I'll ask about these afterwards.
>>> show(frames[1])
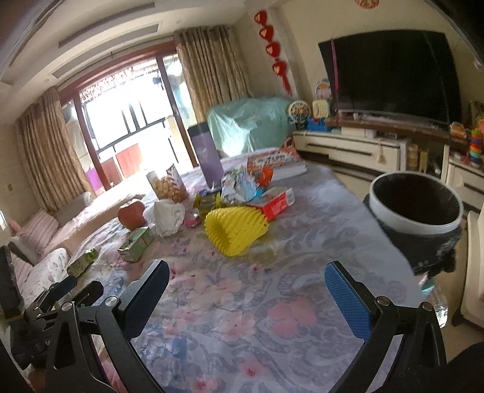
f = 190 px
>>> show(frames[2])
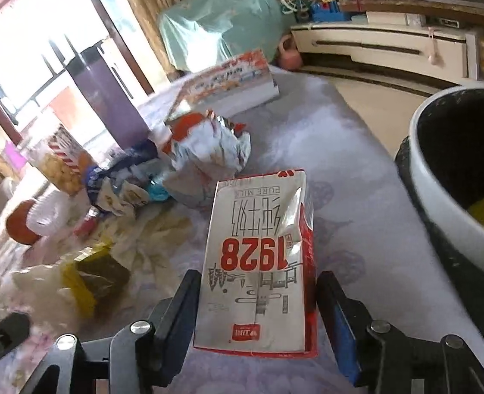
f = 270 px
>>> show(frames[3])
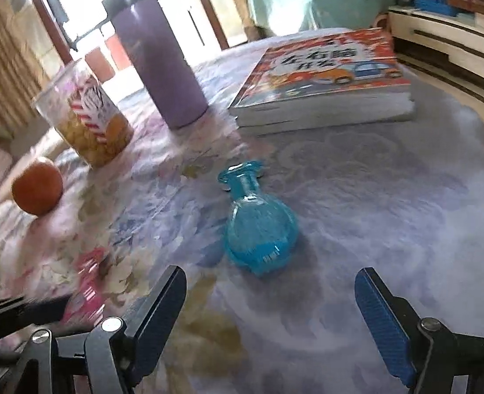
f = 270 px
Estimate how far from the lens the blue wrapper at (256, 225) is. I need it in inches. About 5.9in.
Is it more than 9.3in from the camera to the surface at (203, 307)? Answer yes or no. No.
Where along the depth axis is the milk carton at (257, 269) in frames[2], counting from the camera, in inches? About 4.1in.
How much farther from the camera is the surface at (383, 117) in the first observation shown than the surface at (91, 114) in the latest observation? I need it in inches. 27.6in.
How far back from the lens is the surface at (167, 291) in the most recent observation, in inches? About 3.9in.
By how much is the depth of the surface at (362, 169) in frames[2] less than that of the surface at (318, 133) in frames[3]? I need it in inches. 1.3in.
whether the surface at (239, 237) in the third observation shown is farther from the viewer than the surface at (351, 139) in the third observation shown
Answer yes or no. No.
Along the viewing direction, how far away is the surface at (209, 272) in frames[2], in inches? About 4.4in.
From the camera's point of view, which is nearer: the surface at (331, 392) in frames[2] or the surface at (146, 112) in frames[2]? The surface at (331, 392) in frames[2].
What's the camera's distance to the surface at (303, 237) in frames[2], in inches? About 4.2in.
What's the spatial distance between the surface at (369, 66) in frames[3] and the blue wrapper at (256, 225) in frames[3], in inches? About 7.0in.
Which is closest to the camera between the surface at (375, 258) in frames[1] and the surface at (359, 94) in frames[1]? The surface at (375, 258) in frames[1].
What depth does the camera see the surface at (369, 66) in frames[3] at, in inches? About 8.1in.
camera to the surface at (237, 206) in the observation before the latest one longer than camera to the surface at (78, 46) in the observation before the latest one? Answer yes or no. No.
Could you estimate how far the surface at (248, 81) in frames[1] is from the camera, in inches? About 90.2in.
